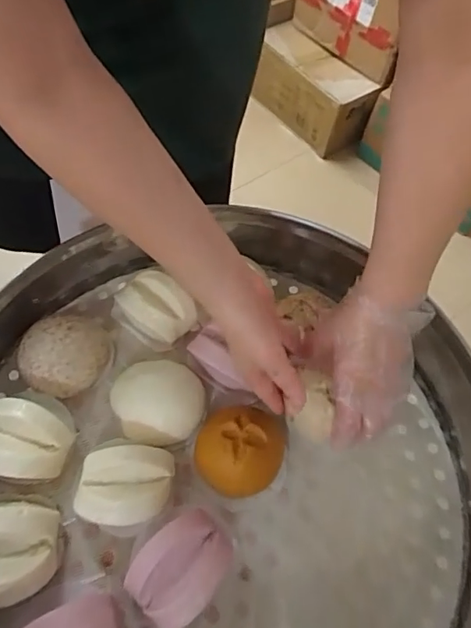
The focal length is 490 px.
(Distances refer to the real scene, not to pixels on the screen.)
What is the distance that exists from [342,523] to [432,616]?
0.329 feet

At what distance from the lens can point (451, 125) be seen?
1.057 ft

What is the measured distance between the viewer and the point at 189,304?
1.765 feet

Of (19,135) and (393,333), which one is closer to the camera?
(19,135)

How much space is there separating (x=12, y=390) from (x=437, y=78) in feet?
1.578

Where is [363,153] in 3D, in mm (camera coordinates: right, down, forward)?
(374, -472, 1446)

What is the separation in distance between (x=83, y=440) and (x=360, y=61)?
1256 mm

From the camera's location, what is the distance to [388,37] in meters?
1.221

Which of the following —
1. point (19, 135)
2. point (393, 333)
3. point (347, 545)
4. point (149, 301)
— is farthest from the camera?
point (149, 301)

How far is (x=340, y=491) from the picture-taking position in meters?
0.505

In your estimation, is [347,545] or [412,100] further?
[347,545]

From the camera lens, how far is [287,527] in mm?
492

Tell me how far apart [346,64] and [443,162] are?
1209 millimetres

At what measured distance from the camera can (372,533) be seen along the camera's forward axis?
48.3cm

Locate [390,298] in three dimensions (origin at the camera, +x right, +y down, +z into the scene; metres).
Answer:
(0.126, -0.014, 0.409)

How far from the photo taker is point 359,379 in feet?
1.447

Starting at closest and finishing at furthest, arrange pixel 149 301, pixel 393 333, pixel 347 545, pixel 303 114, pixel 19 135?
pixel 19 135
pixel 393 333
pixel 347 545
pixel 149 301
pixel 303 114

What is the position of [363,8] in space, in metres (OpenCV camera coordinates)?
(0.324, -0.774, 1.231)

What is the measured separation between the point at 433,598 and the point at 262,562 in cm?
15.3

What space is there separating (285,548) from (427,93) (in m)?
0.402

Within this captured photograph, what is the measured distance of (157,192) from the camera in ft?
1.180

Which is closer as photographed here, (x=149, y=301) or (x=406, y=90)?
(x=406, y=90)

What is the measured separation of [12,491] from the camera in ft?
1.527
